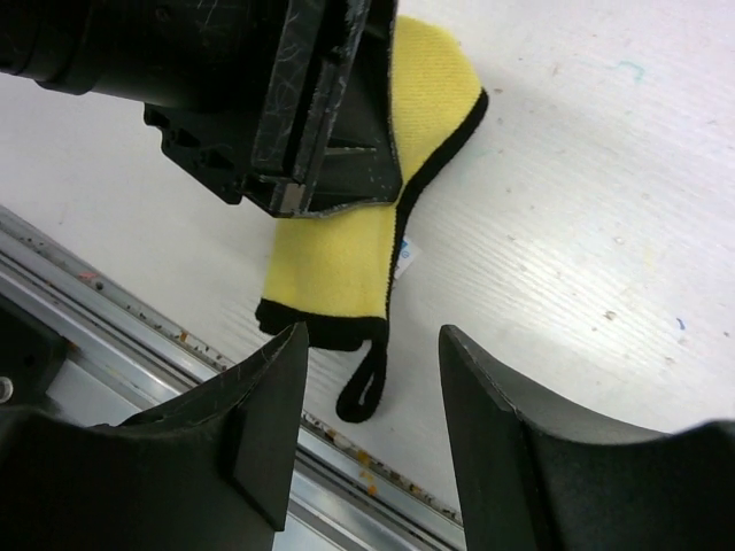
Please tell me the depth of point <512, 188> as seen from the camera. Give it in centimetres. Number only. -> 22.1
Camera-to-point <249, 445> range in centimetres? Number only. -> 8.4
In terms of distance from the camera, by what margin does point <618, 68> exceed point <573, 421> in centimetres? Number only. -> 14.9
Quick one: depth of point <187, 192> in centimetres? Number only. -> 24.2
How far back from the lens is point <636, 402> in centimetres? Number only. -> 20.3
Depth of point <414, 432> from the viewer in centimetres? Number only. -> 21.4
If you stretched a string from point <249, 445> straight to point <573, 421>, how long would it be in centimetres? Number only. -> 5.7
